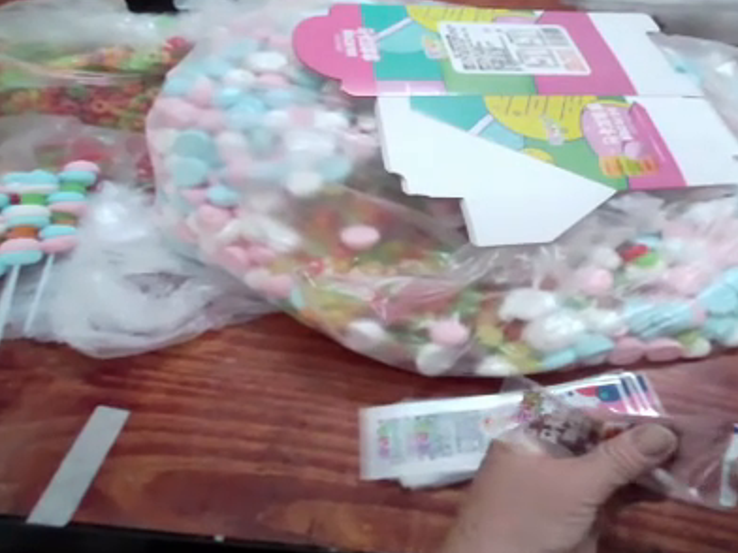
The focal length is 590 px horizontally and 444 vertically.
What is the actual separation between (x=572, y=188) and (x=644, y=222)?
6.7 centimetres

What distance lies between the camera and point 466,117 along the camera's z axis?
403mm

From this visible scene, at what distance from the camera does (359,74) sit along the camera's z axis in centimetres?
41.0

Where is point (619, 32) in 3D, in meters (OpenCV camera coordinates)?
(0.222, -0.288, 0.463)

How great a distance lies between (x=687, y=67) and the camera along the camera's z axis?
1.487 feet

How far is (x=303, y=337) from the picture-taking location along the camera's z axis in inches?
18.15

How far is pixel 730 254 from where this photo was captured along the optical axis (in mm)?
387

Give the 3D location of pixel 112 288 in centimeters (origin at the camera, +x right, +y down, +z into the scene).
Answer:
(-18.2, 0.6, 46.8)

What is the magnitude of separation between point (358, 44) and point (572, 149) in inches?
7.74

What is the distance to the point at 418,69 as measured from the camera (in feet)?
1.373

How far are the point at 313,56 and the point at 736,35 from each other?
47.4 cm

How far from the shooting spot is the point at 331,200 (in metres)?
0.417

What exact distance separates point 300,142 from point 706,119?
0.318 meters

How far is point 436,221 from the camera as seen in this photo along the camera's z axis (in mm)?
404

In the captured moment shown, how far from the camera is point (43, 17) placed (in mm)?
548

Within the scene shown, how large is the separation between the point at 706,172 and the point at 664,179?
38mm

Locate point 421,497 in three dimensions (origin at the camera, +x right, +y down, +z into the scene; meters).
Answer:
(0.034, 0.167, 0.383)
